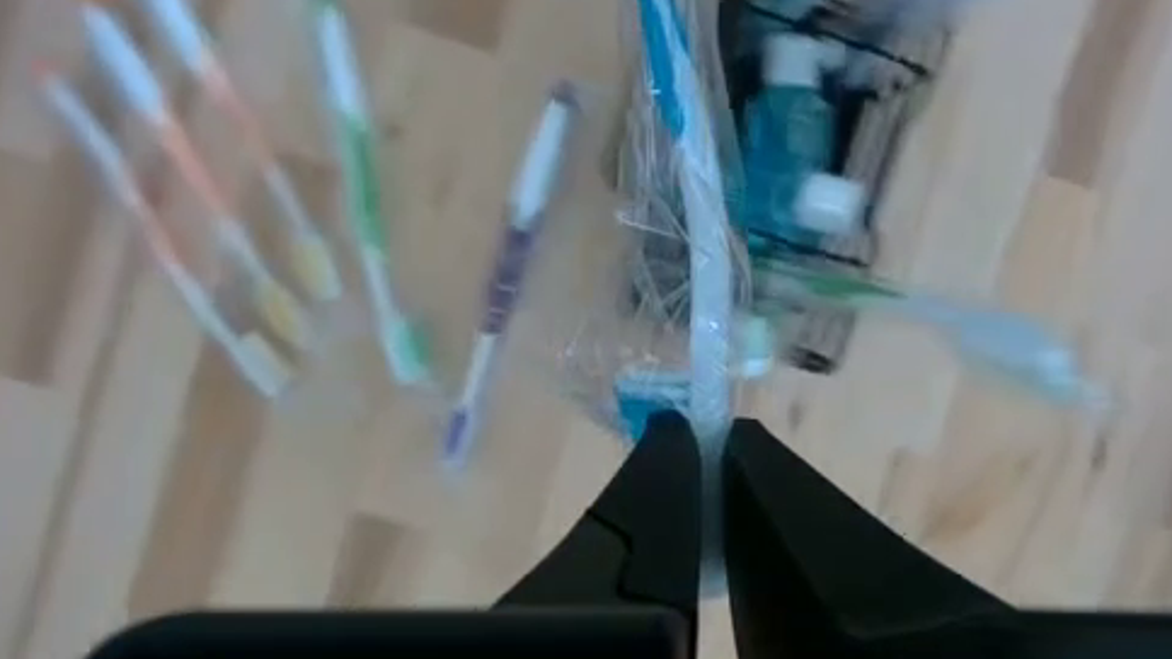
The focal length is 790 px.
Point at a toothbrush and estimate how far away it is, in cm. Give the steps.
Position in the image: (262, 369)
Edge pixels: (38, 80), (280, 392)
Apparent span = √((280 − 38)² + (392 − 80)²) = 395 px
True span ≈ 17.7 cm
Depth = focal length × true span / apparent span = 790 × 17.7 / 395 = 35.4 cm
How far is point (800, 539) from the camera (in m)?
0.07
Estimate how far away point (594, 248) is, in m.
0.37
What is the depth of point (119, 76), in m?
0.35
